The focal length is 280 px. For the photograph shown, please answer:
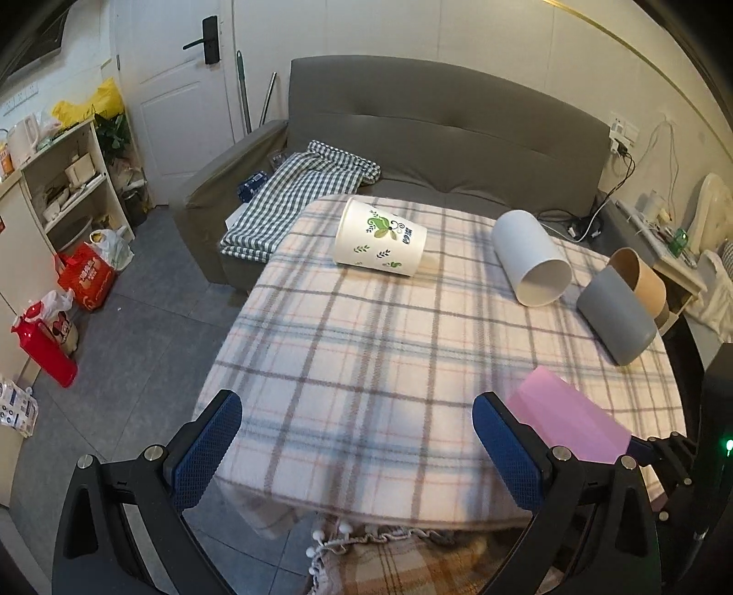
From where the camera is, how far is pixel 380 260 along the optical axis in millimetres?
263

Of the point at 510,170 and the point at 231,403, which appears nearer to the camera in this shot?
the point at 231,403

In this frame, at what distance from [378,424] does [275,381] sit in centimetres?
8.7

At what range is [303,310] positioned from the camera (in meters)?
0.260

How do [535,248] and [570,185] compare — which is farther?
[570,185]

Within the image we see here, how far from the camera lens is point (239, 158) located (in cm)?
71.8

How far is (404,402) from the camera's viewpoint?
20.6cm

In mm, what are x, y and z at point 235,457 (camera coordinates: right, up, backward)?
(-87, -104, -171)

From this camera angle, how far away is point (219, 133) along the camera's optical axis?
3.380 ft

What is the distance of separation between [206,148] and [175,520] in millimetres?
1556

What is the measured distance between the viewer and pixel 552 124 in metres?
0.594

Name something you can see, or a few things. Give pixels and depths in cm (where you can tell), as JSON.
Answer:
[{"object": "faceted pink cup", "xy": [566, 419], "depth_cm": 13.3}, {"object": "matte grey cup", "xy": [618, 316]}, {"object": "smooth white cup", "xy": [531, 256], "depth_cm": 23.7}, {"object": "printed paper cup", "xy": [380, 246], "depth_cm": 25.4}, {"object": "bench", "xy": [428, 110], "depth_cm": 71.1}, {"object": "tan cup", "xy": [640, 281]}]

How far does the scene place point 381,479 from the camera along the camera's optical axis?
0.168m

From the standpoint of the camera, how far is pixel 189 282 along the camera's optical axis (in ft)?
3.333

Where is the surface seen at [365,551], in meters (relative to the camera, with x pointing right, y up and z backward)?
(0.007, -0.181, -0.158)

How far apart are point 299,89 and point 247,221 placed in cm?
56.4

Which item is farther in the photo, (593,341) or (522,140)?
(522,140)

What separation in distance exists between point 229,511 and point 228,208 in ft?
2.763
